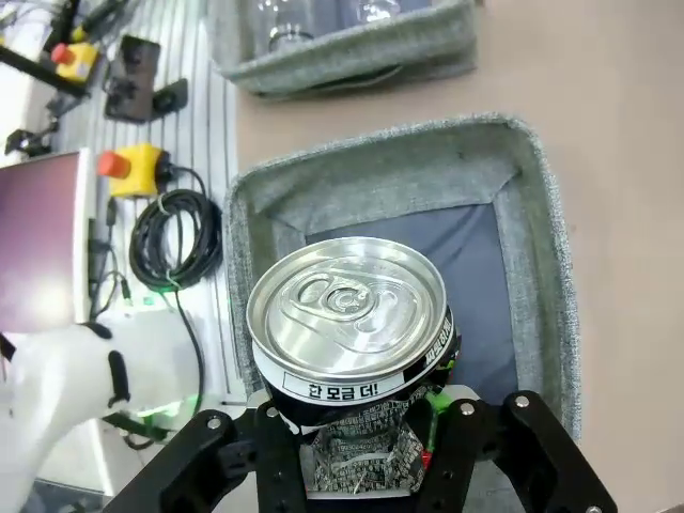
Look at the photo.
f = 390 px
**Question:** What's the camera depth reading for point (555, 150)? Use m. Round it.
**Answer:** 0.29 meters

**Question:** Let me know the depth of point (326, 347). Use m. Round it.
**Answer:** 0.10 meters

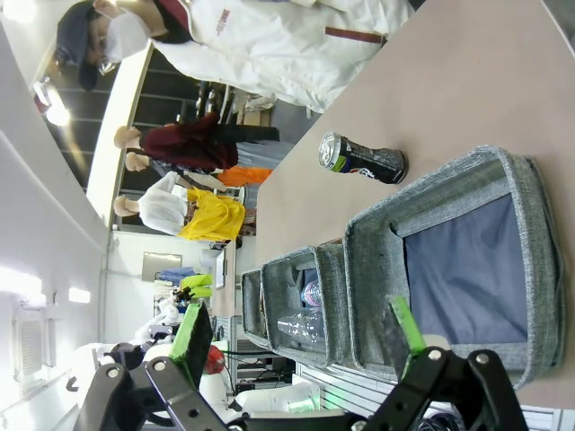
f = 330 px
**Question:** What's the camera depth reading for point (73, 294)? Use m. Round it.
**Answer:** 3.44 meters

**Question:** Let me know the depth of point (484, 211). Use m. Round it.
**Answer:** 0.33 meters

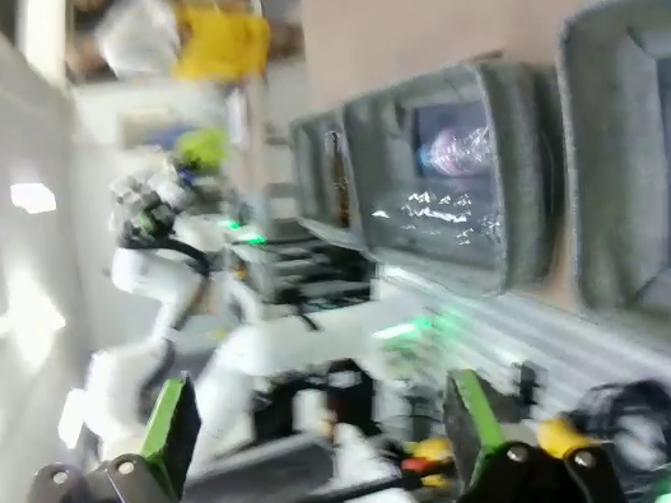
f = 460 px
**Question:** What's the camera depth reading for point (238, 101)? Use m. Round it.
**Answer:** 2.48 meters

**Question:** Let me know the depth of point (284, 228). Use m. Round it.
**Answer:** 2.37 meters

